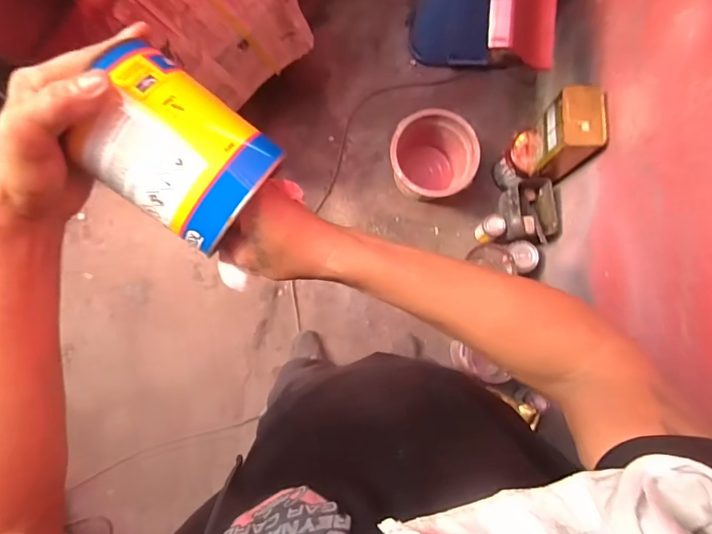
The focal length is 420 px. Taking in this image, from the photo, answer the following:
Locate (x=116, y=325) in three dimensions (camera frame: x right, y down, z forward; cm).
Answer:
(-84.5, 20.5, 144.9)

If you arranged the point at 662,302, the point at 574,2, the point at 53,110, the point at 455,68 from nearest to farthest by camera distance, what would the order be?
1. the point at 53,110
2. the point at 662,302
3. the point at 574,2
4. the point at 455,68

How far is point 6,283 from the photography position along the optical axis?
288 millimetres

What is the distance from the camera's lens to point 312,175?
1511 mm

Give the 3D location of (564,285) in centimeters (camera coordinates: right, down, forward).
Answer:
(62.6, 5.4, 126.4)

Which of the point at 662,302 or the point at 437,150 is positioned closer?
the point at 662,302

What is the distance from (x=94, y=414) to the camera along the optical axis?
4.594 ft

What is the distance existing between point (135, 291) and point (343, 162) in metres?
0.87

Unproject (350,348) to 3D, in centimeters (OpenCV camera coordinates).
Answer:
(-2.1, 28.4, 145.9)

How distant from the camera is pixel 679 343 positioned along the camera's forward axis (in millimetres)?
811

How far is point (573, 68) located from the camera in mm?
1299

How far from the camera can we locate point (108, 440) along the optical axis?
1.39 metres

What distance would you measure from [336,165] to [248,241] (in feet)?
4.04

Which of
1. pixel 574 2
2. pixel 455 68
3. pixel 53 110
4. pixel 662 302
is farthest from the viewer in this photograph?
pixel 455 68

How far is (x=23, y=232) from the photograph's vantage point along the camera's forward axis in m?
0.29

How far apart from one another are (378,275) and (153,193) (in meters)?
0.18

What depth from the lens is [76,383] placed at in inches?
55.47

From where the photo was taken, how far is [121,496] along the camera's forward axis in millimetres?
1336

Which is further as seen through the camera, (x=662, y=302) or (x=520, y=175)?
(x=520, y=175)

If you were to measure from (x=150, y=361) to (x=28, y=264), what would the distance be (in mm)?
1290

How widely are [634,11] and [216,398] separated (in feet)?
5.27

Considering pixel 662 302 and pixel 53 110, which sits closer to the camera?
pixel 53 110

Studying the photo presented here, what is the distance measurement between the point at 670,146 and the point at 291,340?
1169mm
